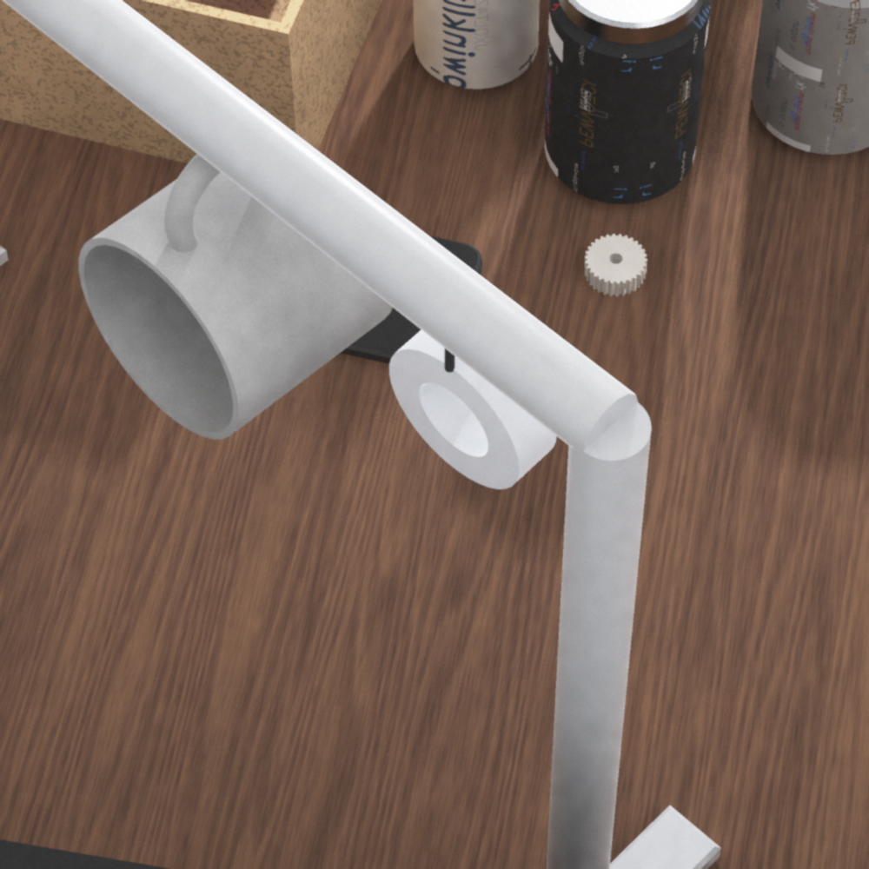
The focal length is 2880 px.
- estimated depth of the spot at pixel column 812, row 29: 1.41 m
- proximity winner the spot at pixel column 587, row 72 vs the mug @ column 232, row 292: the mug @ column 232, row 292
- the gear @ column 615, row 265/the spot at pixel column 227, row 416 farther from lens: the gear @ column 615, row 265
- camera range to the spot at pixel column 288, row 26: 1.38 m
